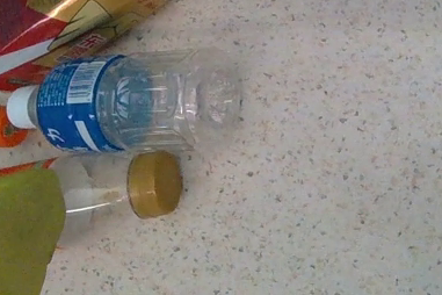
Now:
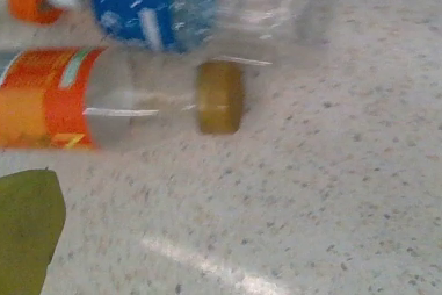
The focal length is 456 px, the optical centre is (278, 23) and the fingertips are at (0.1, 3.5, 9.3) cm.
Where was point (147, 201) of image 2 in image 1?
[113, 288]
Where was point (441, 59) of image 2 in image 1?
[336, 118]
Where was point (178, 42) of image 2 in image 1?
[110, 142]
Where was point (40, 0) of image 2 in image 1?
[5, 127]
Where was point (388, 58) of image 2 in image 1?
[293, 124]
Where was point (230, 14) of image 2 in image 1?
[149, 112]
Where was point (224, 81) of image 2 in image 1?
[152, 169]
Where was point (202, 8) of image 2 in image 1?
[121, 112]
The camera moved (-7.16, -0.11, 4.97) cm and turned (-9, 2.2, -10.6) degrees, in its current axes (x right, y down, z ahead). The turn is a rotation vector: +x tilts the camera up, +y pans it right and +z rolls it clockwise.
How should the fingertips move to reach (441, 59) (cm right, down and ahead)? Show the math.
Same point in image 1: (336, 118)
Lens distortion: small
With the camera's turn undone = (336, 118) rotated by (9, -2.2, 10.6) degrees = (306, 52)
Parallax in x = 306 - 441 = -135 px
Pixels from centre = 306 - 278 = 28 px
Depth = (focal length * move right - pixels from centre * move ahead) / parallax = (456 * (-7.16) - 28 * 4.97) / (-135) = (-3264.96 - 139.16) / (-135) = -3404.12 / (-135) = 25.2 cm
Right of the camera = (x - centre x) * depth / focal length = (441 - 278) * 25.2 / 456 = 9.0 cm
Down from the camera = (y - centre y) * depth / focal length = (59 - 23) * 25.2 / 456 = 2.0 cm
From the fingertips = (right, down, depth) - fingertips = (9.0, 2.0, 25.2) - (0.1, 3.5, 9.3) = (8.9, -1.5, 15.9) cm
Would the fingertips close on that exact spot? no
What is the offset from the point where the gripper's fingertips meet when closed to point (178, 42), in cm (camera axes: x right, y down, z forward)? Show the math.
Same point in image 1: (110, 142)
Lens distortion: small
With the camera's turn undone = (110, 142) rotated by (9, -2.2, 10.6) degrees = (82, 36)
Parallax in x = 82 - 178 = -96 px
Pixels from centre = 82 - 278 = -196 px
Depth = (focal length * move right - pixels from centre * move ahead) / parallax = (456 * (-7.16) - (-196) * 4.97) / (-96) = (-3264.96 - (-974.12)) / (-96) = -2290.84 / (-96) = 23.9 cm
Right of the camera = (x - centre x) * depth / focal length = (178 - 278) * 23.9 / 456 = -5.2 cm
Down from the camera = (y - centre y) * depth / focal length = (42 - 23) * 23.9 / 456 = 1.0 cm
From the fingertips = (right, down, depth) - fingertips = (-5.2, 1.0, 23.9) - (0.1, 3.5, 9.3) = (-5.3, -2.5, 14.6) cm
Would the fingertips close on that exact spot? no
